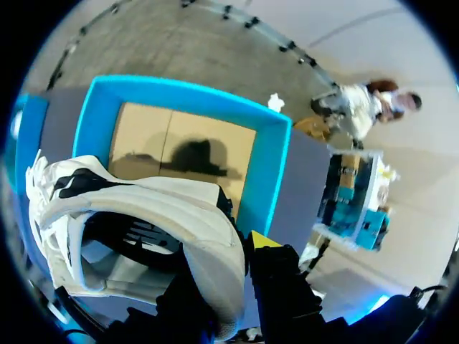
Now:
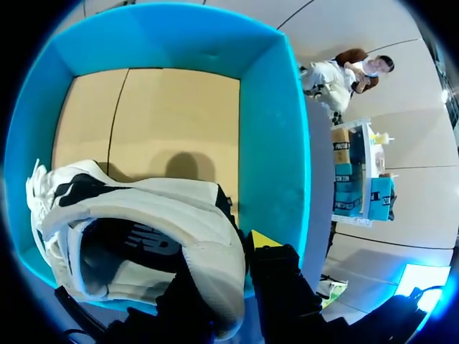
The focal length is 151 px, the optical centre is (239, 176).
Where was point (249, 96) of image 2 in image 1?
[258, 151]
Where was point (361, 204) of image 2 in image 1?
[354, 228]
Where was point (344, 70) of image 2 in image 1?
[372, 97]
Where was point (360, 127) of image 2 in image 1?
[371, 158]
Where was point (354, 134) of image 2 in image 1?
[365, 163]
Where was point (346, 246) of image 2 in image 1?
[334, 262]
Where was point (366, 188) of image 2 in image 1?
[361, 216]
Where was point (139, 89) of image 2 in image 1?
[182, 131]
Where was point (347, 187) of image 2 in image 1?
[345, 209]
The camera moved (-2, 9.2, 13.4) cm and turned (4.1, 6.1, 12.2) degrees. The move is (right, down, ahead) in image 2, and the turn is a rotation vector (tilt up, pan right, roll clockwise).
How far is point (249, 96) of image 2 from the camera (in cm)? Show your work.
Match in image 1: (258, 151)
Lens distortion: too large to triangulate
Estimated depth ≈ 21.7 cm
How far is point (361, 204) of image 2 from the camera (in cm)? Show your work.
Match in image 1: (354, 228)
Lens distortion: too large to triangulate
Estimated depth ≈ 104.0 cm
